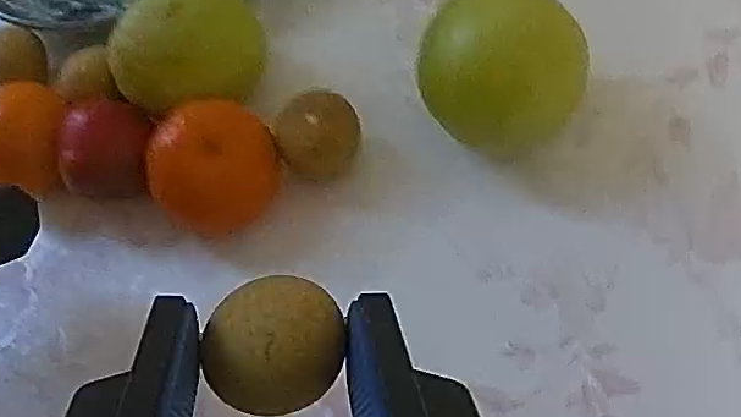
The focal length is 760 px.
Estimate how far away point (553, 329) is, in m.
0.170
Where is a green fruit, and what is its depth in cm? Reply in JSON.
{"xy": [501, 64], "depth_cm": 17.6}
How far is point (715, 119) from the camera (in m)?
0.186
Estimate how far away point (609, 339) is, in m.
0.164
